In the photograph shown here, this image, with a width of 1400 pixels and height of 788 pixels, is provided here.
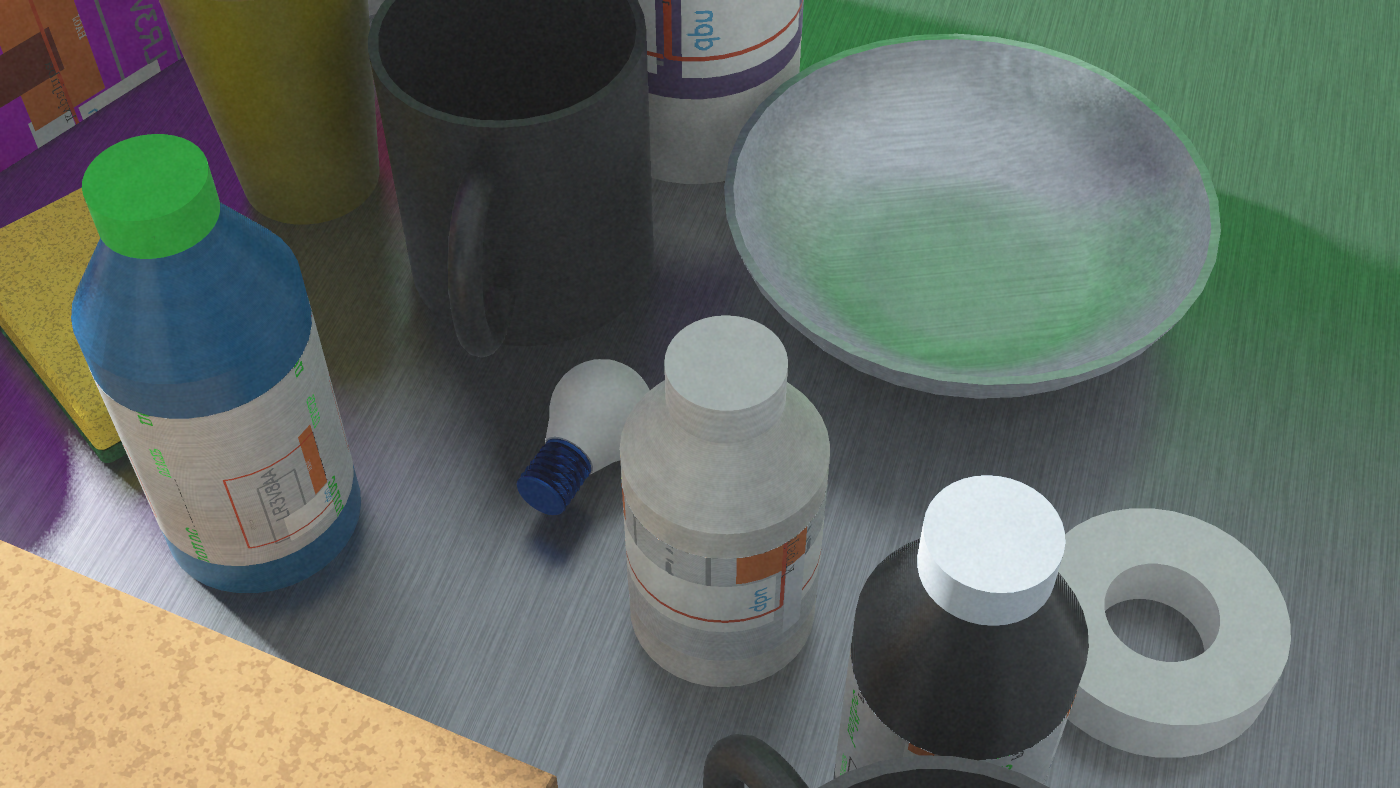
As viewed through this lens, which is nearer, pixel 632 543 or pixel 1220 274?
pixel 632 543

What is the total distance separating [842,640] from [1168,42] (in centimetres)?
29.9

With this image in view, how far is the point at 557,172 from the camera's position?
0.505 metres

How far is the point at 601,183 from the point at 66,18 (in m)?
0.221

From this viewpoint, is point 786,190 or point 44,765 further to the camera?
point 786,190

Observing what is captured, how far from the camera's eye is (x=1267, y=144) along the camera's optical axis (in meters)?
0.623

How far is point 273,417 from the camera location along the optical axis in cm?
45.1

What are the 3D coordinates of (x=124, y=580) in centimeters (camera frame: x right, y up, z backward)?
(-17.1, -5.5, -50.6)

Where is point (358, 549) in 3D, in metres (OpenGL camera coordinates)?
(-0.103, -0.047, -0.513)

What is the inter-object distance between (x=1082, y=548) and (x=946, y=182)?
0.167 m

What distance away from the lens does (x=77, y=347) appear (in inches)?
20.89

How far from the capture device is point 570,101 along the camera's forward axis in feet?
1.911

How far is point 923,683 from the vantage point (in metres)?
0.375

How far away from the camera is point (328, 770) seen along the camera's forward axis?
0.416 m

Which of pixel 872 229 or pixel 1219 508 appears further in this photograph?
pixel 872 229

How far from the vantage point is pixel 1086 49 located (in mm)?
656

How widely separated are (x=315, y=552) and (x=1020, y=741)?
22.2cm
